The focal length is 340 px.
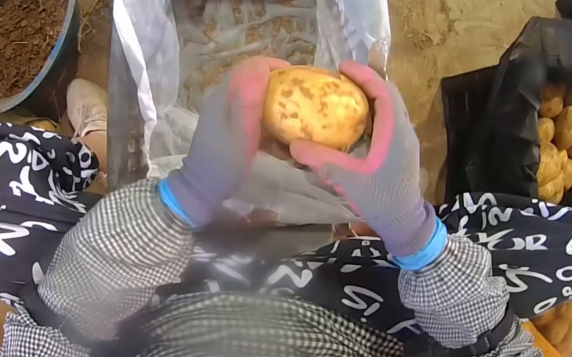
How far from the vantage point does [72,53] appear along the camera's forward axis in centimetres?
58.4

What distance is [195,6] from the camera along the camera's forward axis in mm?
592

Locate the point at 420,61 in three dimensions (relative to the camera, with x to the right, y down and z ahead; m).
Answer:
(0.318, -0.263, 0.698)

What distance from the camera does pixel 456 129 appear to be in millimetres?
679

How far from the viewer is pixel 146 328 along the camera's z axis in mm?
331

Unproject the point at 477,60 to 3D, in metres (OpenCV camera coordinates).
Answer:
(0.500, -0.284, 0.719)

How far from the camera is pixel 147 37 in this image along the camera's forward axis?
1.307ft

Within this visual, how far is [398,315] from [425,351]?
0.204 ft

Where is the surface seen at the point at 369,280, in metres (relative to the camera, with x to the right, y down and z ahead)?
(0.098, 0.120, 0.369)

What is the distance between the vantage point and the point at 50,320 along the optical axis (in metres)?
0.23

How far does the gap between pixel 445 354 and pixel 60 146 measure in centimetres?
49.7

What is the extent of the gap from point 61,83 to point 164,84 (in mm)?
298

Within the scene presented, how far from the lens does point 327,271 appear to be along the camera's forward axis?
0.39m

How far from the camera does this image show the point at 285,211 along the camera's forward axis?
39.7cm

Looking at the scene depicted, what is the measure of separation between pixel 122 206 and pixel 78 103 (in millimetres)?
436

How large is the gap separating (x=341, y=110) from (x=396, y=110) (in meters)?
0.04

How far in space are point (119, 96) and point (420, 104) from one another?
2.036ft

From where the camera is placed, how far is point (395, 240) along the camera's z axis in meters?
0.28
